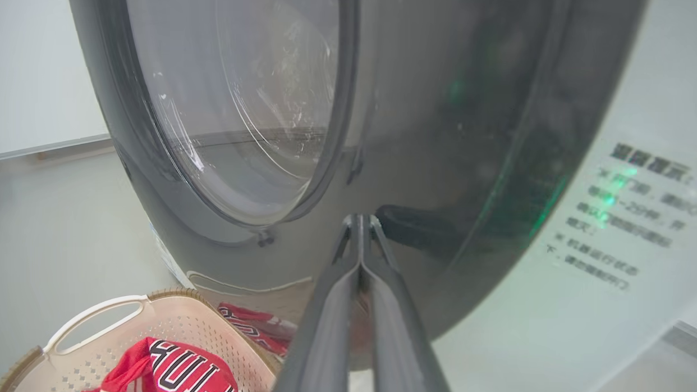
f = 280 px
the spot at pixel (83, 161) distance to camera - 798mm
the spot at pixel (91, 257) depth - 527mm
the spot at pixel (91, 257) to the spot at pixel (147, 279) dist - 132mm
